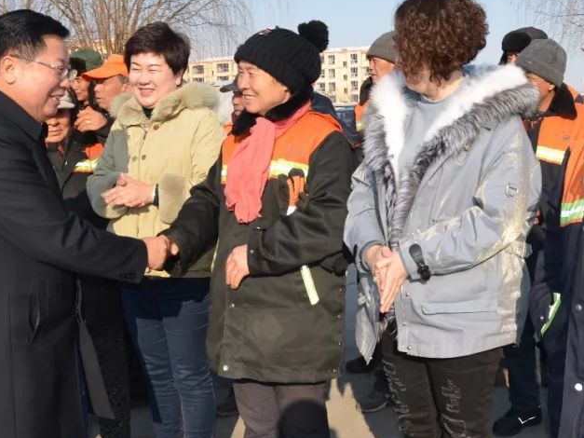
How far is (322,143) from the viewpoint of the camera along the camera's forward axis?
3.05 meters

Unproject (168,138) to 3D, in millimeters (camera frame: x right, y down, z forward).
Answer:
(-558, -367, 3740)

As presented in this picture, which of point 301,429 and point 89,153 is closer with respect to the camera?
point 301,429

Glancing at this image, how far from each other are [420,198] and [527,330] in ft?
6.50

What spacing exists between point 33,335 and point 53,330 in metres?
0.09

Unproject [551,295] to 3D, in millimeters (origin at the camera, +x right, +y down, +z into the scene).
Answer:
(792, 236, 2421)

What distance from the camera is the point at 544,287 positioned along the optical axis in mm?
2472

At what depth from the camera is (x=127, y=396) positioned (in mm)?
4410

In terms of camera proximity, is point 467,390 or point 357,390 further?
point 357,390

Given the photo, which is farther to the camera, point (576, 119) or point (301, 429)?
point (576, 119)

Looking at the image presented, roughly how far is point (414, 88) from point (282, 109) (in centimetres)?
61

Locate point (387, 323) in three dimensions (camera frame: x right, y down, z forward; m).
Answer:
(0.33, 0.36, 2.77)

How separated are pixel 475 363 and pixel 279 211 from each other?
0.92 meters

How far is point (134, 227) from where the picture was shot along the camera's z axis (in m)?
3.78

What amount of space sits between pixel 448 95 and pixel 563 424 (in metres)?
1.13

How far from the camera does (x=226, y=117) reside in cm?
441

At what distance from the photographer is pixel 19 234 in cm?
254

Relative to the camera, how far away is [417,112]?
2.77 metres

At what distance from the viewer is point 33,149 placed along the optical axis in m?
2.67

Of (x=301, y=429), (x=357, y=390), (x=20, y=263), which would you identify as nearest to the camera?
(x=20, y=263)

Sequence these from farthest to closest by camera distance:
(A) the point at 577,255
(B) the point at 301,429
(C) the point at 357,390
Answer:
(C) the point at 357,390
(B) the point at 301,429
(A) the point at 577,255

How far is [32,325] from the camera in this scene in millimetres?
2585

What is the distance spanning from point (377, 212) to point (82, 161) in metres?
2.09
